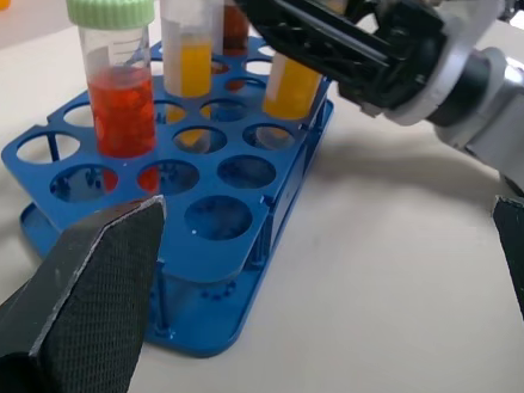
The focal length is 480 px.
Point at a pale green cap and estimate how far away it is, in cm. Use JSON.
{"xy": [100, 2], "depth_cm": 18.3}
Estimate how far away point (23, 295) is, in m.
0.06
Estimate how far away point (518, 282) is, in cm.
9.2
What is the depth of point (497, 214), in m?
0.10
